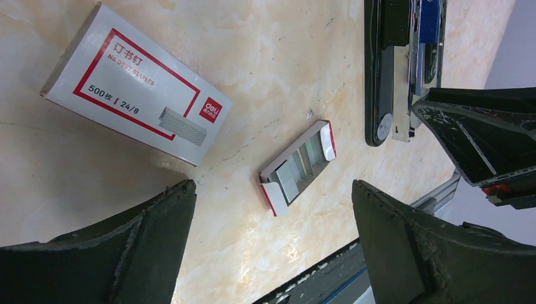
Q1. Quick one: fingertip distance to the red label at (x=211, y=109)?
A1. I'd put it at 5.2 cm.

